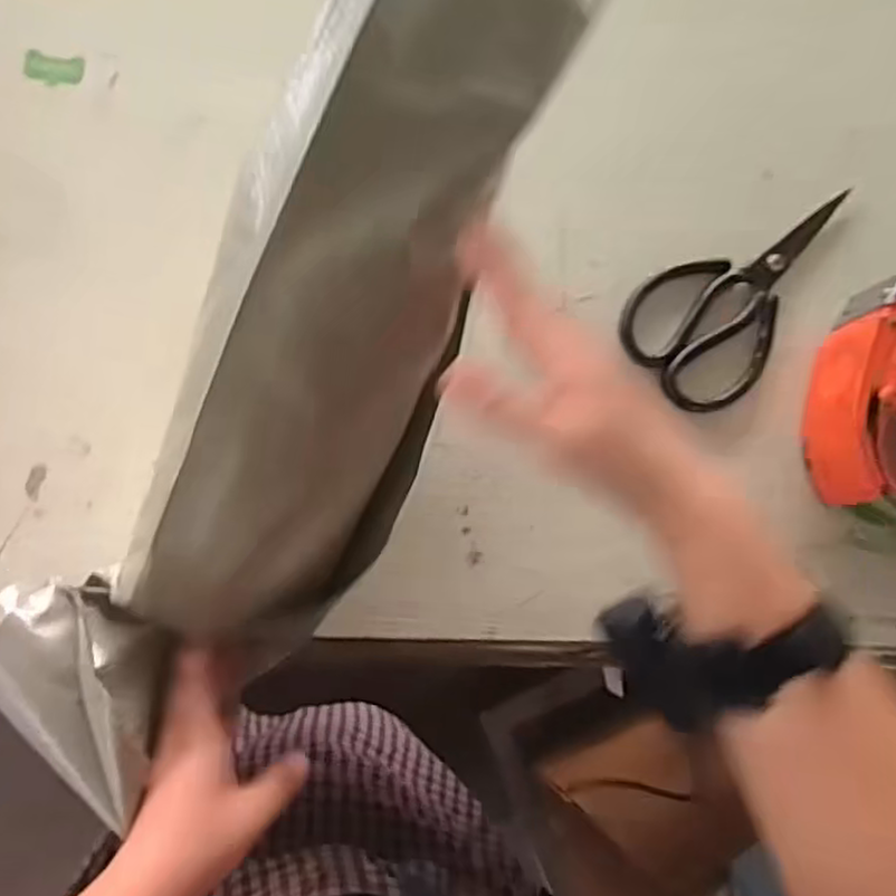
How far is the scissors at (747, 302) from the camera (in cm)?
57.7
